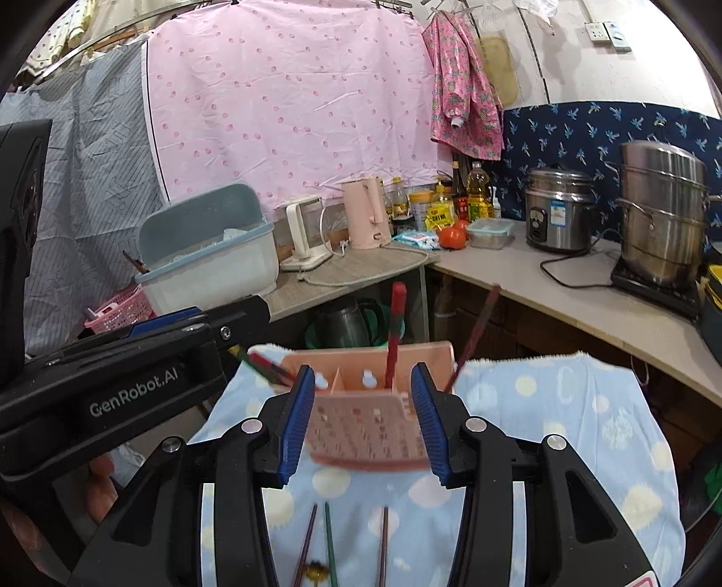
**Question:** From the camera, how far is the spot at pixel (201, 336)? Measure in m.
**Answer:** 0.065 meters.

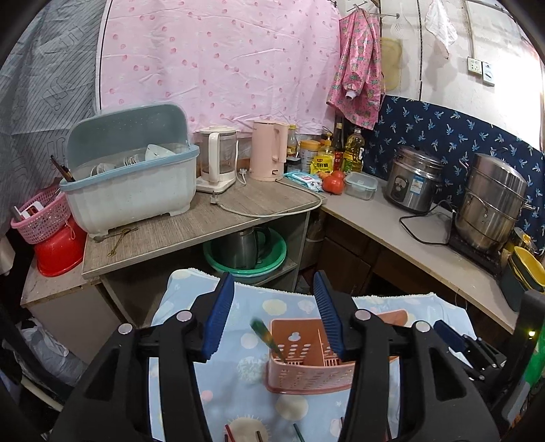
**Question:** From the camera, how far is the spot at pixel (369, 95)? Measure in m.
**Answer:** 0.898 meters.

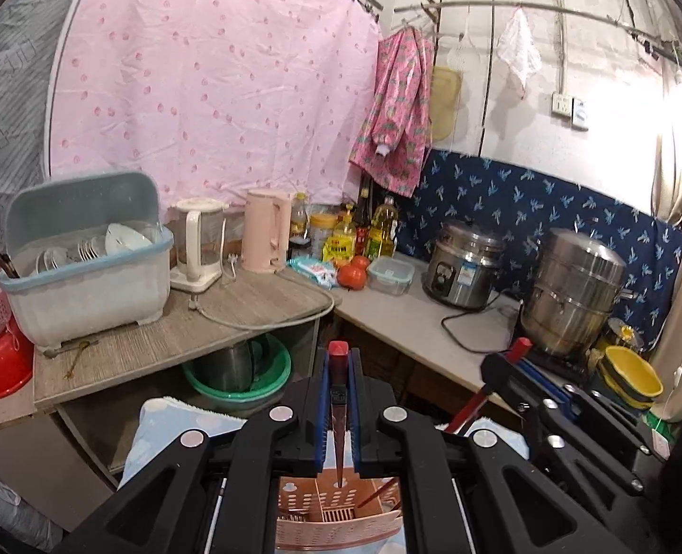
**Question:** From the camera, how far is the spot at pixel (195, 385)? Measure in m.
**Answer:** 0.689 meters.

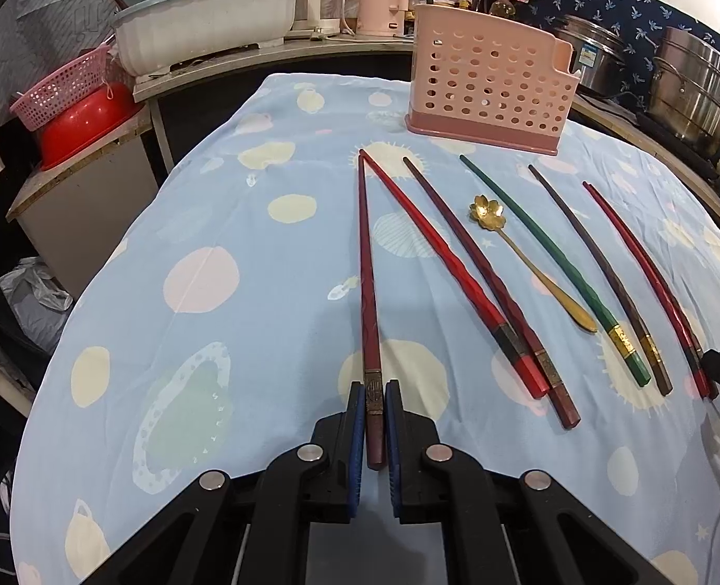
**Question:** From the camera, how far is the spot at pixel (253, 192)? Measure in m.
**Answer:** 0.219 meters.

